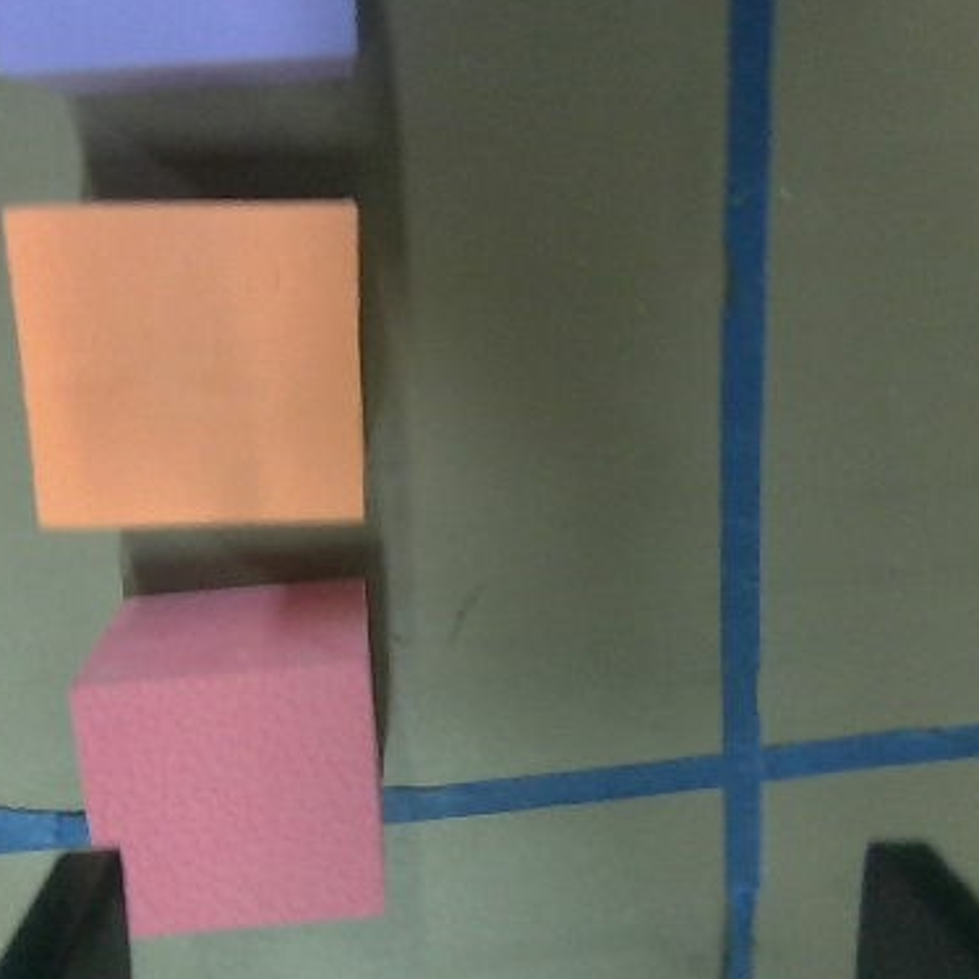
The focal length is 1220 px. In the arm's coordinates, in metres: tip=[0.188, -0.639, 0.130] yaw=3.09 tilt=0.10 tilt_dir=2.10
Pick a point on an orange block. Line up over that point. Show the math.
Orange block: at (189, 332)
Going straight down, the gripper lands at: (433, 559)
Gap right in the picture ~ -0.045 m
Gap up in the picture ~ 0.062 m
Picture right, in the arm's axes = (cos(yaw), sin(yaw)) = (cos(3.09), sin(3.09)) = (-0.999, 0.052)
Picture up, in the arm's axes = (-sin(yaw), cos(yaw)) = (-0.052, -0.999)
Move = gap right * picture right + gap up * picture up = -0.045 * (-0.999, 0.052) + 0.062 * (-0.052, -0.999) = (0.042, -0.064) m
Target = tip + move = (0.188, -0.639) + (0.042, -0.064) = (0.230, -0.703) m
Length of the move = sqrt(0.042**2 + (-0.064)**2) = 0.077 m
Lined up to begin with (within 0.02 m)? 0.077 >= 0.02, so no
